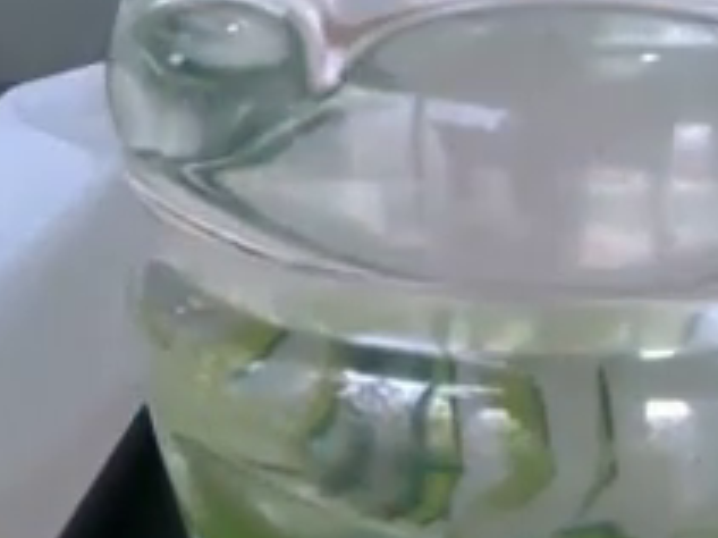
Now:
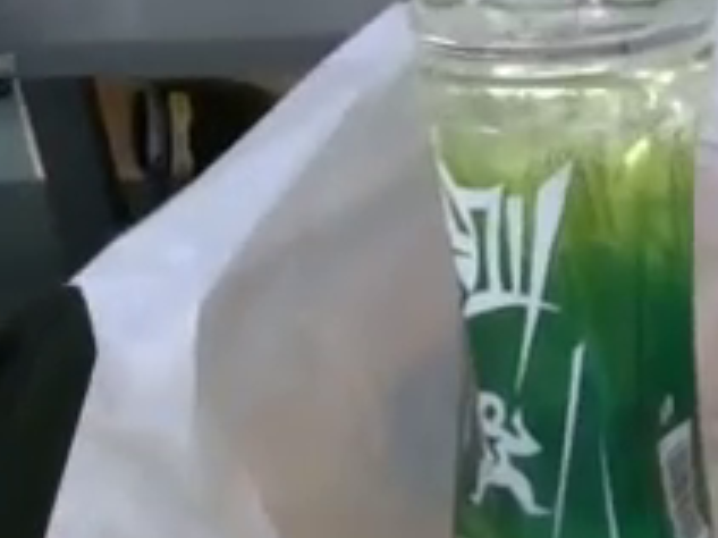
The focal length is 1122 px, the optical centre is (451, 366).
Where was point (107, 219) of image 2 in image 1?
out of view
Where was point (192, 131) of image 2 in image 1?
out of view
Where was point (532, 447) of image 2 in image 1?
out of view
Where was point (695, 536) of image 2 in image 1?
out of view
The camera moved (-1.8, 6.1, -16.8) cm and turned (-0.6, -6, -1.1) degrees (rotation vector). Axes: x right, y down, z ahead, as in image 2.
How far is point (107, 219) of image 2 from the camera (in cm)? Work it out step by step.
Same point in image 1: out of view, so can't triangulate
Estimated depth: about 65.6 cm
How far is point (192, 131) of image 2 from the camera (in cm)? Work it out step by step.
Same point in image 1: out of view, so can't triangulate
Estimated depth: about 74.6 cm
